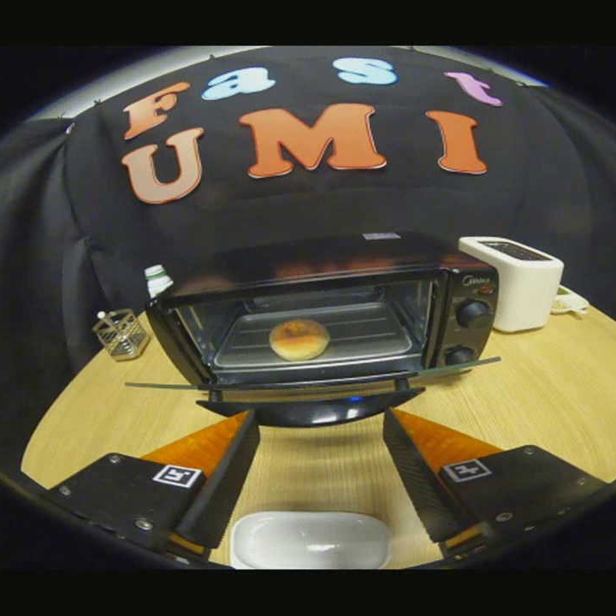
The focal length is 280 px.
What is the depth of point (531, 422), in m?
0.235
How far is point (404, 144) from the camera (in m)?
0.530
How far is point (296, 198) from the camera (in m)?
0.635
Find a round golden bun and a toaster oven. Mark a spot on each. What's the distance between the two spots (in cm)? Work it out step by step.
Round golden bun: pixel (297, 336), depth ≈ 32.6 cm
Toaster oven: pixel (297, 279), depth ≈ 27.1 cm
Difference across the image ≈ 6.8 cm
Depth difference = 32.6 − 27.1 = 5.5 cm
Total distance = √(difference across the image² + depth difference²) = √(6.8² + 5.5²) = 8.7 cm
